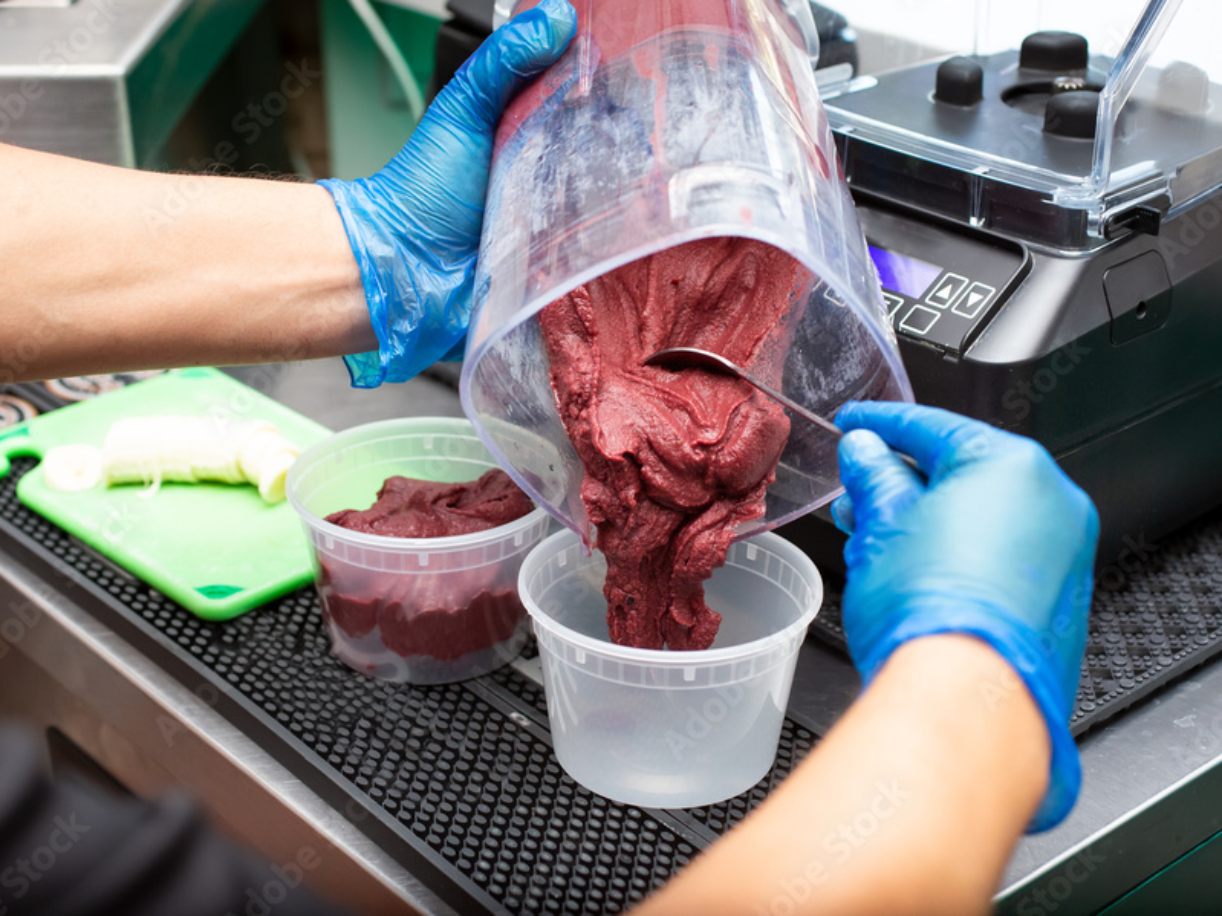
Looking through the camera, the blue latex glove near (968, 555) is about 66.8 cm away.
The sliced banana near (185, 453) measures 3.4 cm across.
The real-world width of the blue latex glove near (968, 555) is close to 9.6 cm.
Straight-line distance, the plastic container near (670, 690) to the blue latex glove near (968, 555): 16.6 cm.
